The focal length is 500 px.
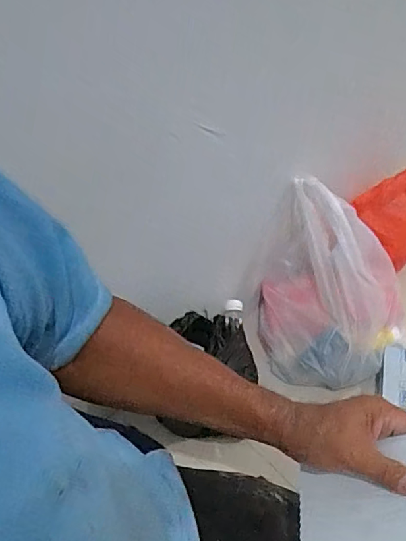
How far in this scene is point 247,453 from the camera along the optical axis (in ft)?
2.584

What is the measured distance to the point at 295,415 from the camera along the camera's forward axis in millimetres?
432

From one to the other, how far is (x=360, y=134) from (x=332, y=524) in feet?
2.032

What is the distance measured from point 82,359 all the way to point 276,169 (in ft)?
1.744

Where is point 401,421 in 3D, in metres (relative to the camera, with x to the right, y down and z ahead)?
(0.182, 0.137, 0.425)

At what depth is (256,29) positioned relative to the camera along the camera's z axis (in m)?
0.781

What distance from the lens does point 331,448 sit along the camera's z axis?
409mm

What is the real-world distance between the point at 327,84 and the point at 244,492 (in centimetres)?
56.2

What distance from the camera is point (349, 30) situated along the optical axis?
60.8 cm

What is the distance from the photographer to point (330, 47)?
671mm

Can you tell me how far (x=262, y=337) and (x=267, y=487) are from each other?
39.4cm

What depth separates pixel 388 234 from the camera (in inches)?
36.39

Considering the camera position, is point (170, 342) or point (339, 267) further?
point (339, 267)

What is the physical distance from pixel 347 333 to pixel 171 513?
50.7cm

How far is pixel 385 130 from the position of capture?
0.813 m

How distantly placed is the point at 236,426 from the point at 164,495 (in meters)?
0.087

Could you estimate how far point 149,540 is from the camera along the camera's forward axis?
34.9 cm

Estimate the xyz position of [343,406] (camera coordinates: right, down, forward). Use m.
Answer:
(0.128, 0.124, 0.437)

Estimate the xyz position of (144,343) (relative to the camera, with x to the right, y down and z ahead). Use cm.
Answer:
(-4.8, 6.6, 44.9)
